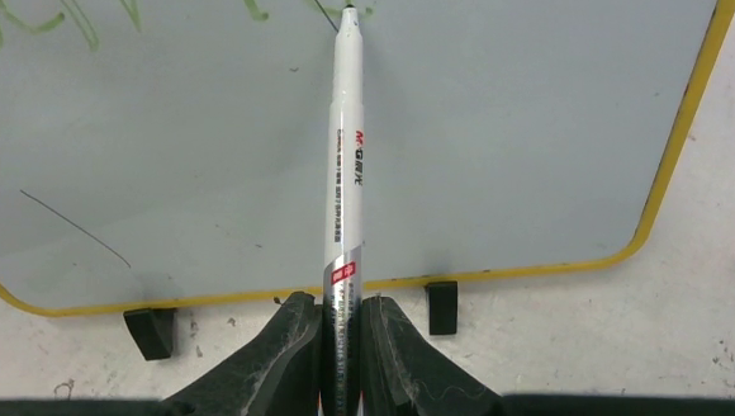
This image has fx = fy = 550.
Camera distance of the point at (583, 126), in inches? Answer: 8
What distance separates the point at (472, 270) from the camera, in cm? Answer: 25
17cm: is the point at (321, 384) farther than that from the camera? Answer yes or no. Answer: no
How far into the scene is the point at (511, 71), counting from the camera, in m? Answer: 0.18
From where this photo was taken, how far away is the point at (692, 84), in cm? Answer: 18
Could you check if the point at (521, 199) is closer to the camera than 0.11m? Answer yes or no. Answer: no
